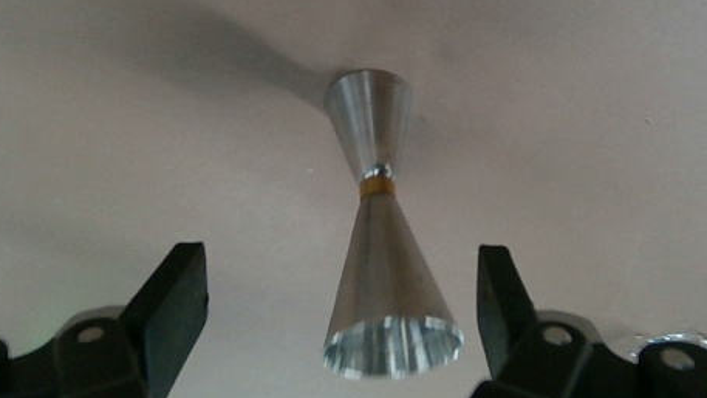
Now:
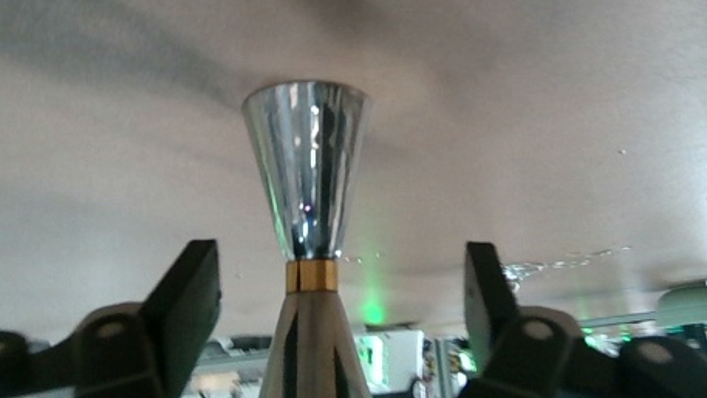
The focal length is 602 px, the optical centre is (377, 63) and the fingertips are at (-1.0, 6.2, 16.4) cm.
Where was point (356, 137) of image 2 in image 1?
[402, 105]
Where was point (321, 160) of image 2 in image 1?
[374, 115]
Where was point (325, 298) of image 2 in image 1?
[386, 199]
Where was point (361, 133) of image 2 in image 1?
[406, 106]
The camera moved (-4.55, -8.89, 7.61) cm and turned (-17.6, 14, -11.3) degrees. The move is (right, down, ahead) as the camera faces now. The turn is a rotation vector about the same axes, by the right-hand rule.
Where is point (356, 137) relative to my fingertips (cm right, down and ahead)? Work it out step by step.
In image 1: (402, 105)
Lens distortion: small
With the camera's turn undone = (402, 105) rotated by (17.6, -14, 11.3) degrees = (261, -94)
Disparity in y = -94 - 137 = -231 px
Pixels from centre = -94 - 63 = -157 px
Depth = (focal length · move down - pixels from centre · move ahead) / disparity = (602 · (-8.89) - (-157) · 7.61) / (-231) = (-5351.78 - (-1194.77)) / (-231) = -4157.01 / (-231) = 18.0 cm
Right of the camera = (x - centre x) · depth / focal length = (356 - 377) · 18.0 / 602 = -0.6 cm
Down from the camera = (y - centre y) · depth / focal length = (137 - 63) · 18.0 / 602 = 2.2 cm
From the fingertips = (right, down, depth) - fingertips = (-0.6, 2.2, 18.0) - (-1.0, 6.2, 16.4) = (0.4, -4.0, 1.6) cm
Would closing now pinch that exact spot? no
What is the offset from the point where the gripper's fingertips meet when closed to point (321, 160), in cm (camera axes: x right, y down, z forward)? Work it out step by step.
In image 1: (374, 115)
Lens distortion: small
With the camera's turn undone = (374, 115) rotated by (17.6, -14, 11.3) degrees = (230, -90)
Disparity in y = -90 - 160 = -250 px
Pixels from centre = -90 - 63 = -153 px
Depth = (focal length · move down - pixels from centre · move ahead) / disparity = (602 · (-8.89) - (-153) · 7.61) / (-250) = (-5351.78 - (-1164.33)) / (-250) = -4187.45 / (-250) = 16.7 cm
Right of the camera = (x - centre x) · depth / focal length = (321 - 377) · 16.7 / 602 = -1.6 cm
Down from the camera = (y - centre y) · depth / focal length = (160 - 63) · 16.7 / 602 = 2.7 cm
From the fingertips = (right, down, depth) - fingertips = (-1.6, 2.7, 16.7) - (-1.0, 6.2, 16.4) = (-0.6, -3.5, 0.3) cm
Would closing now pinch that exact spot? no
